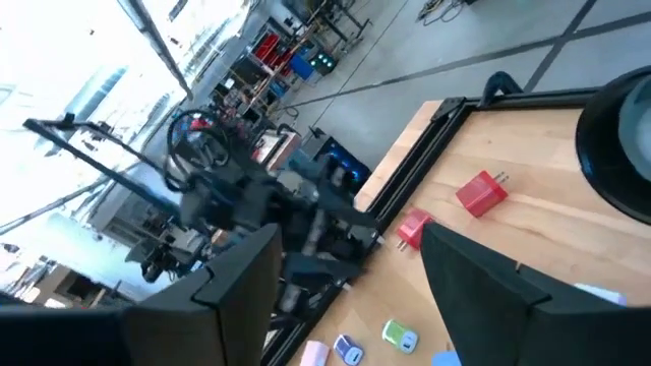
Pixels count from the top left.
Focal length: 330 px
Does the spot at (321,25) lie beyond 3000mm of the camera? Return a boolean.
true
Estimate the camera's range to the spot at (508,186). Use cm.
That's 46.9cm.
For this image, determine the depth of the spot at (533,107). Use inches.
Its depth is about 20.4in.
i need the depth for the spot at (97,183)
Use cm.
The spot at (97,183) sits about 418.4cm away.
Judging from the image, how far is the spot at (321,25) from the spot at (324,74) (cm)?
roughly 82.2cm
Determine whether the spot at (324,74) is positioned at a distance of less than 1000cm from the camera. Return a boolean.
true
